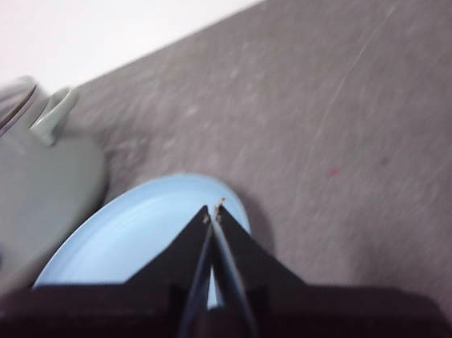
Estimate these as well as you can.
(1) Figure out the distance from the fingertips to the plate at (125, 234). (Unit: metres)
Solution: 0.229 metres
